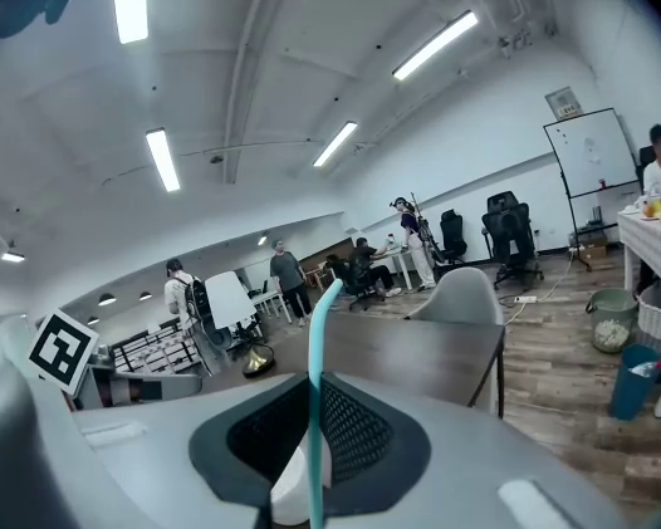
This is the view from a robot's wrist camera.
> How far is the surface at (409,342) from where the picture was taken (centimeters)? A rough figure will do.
48 centimeters
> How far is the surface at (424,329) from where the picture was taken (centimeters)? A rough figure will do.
51 centimeters
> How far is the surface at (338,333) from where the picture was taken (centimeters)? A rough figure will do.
71 centimeters
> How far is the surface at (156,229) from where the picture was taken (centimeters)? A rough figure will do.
297 centimeters
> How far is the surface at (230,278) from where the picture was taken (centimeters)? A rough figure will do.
60 centimeters
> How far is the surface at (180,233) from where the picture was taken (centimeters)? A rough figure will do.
323 centimeters
